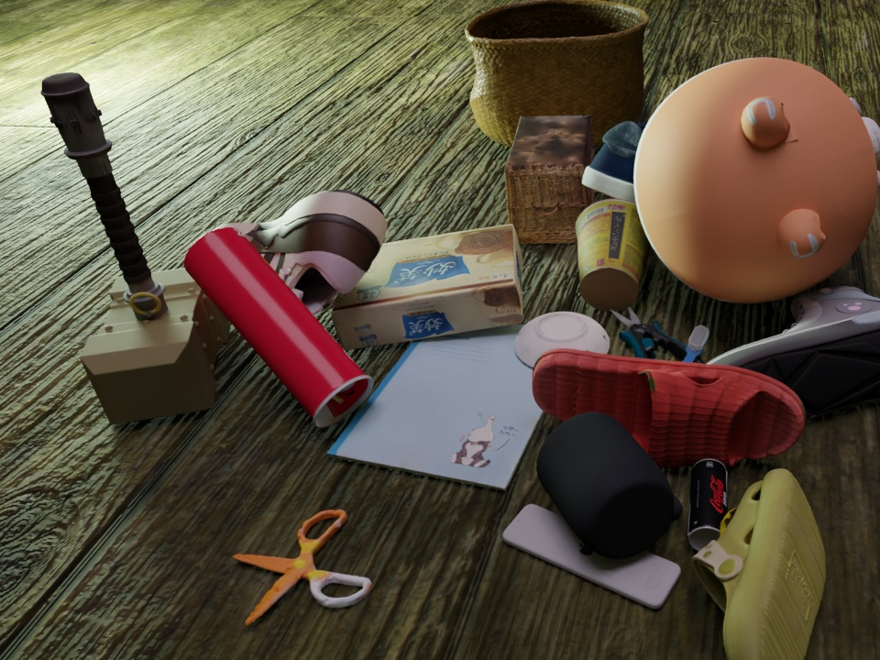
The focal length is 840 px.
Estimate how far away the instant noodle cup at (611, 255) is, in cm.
99.8
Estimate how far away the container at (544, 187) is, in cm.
116.5
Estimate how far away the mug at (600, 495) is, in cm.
68.8
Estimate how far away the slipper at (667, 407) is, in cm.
74.4
